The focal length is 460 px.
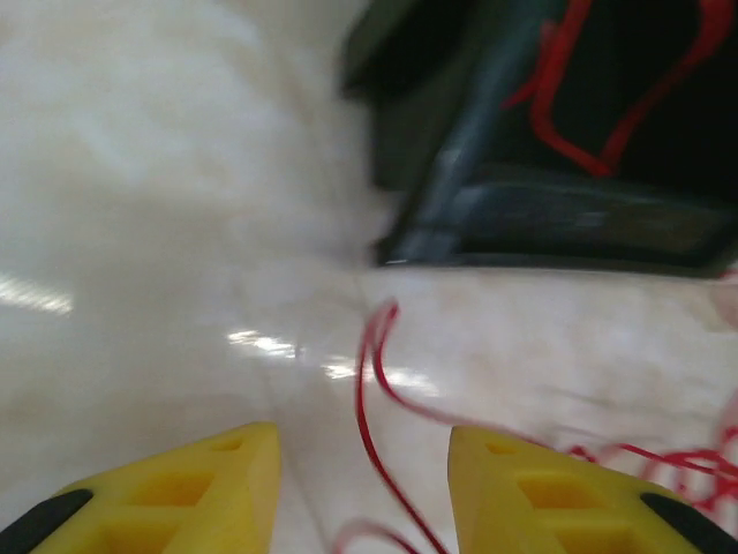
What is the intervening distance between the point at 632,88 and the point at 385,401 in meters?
0.14

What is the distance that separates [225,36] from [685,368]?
0.674 feet

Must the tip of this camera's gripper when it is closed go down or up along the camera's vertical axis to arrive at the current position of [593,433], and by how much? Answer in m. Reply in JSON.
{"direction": "down", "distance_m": 0.020}

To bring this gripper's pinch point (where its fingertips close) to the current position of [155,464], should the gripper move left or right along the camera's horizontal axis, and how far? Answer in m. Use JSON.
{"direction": "left", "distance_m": 0.034}

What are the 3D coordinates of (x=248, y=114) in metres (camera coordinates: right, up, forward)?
(-0.029, 0.043, 0.118)

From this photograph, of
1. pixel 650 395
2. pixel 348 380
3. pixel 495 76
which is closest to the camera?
pixel 495 76

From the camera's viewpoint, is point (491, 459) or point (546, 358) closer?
point (491, 459)

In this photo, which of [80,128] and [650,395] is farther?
[650,395]

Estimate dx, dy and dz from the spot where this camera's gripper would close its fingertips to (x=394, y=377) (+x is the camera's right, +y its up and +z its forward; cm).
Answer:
(0.9, 0.6, 3.7)

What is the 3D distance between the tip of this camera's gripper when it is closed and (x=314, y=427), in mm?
30

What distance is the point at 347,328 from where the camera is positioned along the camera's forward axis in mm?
126

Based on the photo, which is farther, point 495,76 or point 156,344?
point 156,344

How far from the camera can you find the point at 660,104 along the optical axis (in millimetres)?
154

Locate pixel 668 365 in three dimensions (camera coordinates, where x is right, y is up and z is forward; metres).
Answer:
(0.122, -0.034, 0.179)

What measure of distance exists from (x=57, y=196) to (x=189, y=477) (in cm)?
7.0

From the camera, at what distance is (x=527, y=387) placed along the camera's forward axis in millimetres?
150

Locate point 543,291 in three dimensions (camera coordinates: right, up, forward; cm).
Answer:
(6.2, -0.4, 15.5)

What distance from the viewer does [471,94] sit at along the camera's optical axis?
2.88 inches

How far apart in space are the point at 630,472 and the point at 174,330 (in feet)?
0.55

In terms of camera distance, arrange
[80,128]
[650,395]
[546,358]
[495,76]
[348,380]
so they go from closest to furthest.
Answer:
1. [495,76]
2. [80,128]
3. [348,380]
4. [546,358]
5. [650,395]

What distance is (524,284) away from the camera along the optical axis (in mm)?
151

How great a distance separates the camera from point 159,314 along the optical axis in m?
0.11

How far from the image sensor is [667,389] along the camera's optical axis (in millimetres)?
178

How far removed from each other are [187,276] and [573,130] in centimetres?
13.9

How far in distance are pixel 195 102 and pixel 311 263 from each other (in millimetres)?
50

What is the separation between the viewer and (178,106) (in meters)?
0.11

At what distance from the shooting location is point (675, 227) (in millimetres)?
122
